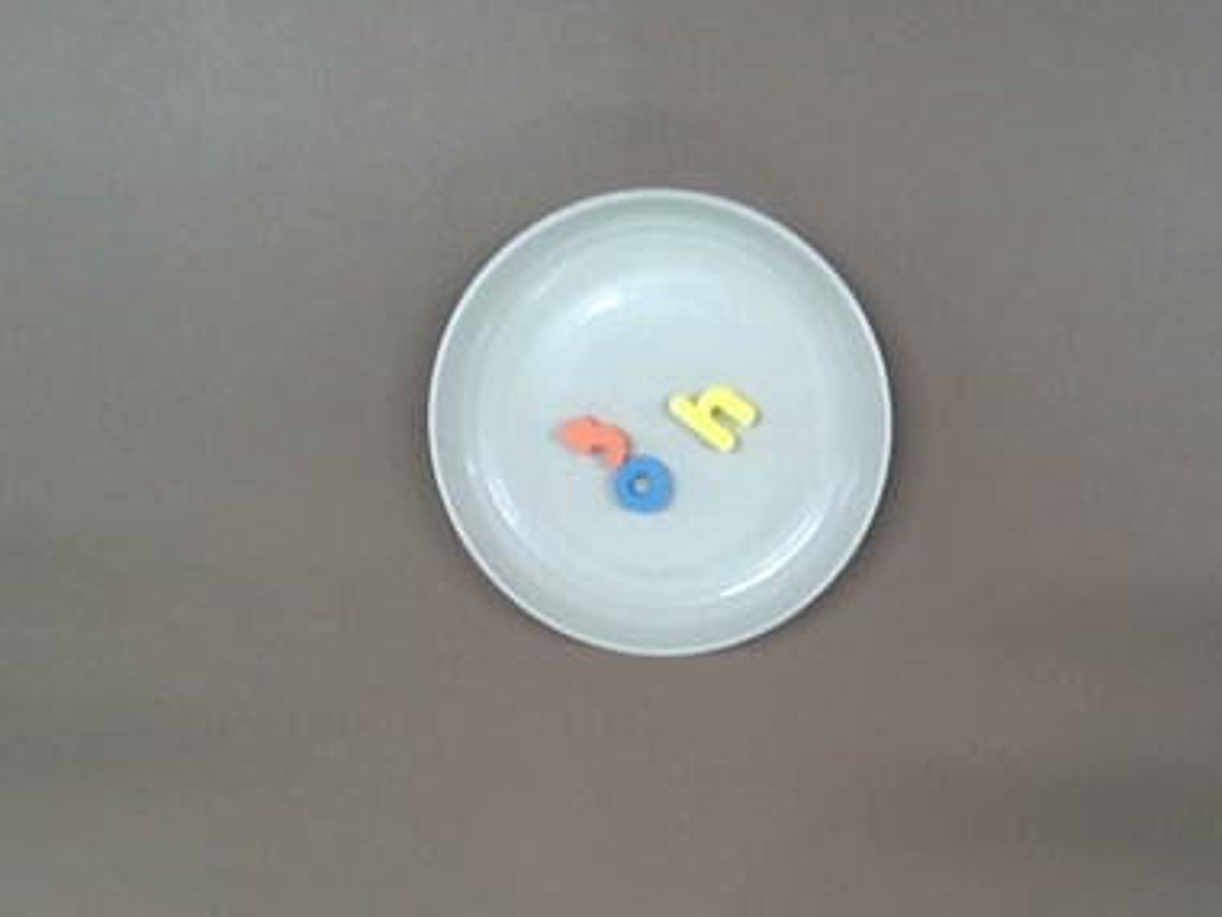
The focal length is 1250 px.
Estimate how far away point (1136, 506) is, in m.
0.562
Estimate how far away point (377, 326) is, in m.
0.549
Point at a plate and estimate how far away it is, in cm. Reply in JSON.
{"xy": [660, 400], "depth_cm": 54.9}
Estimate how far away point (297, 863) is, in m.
0.623
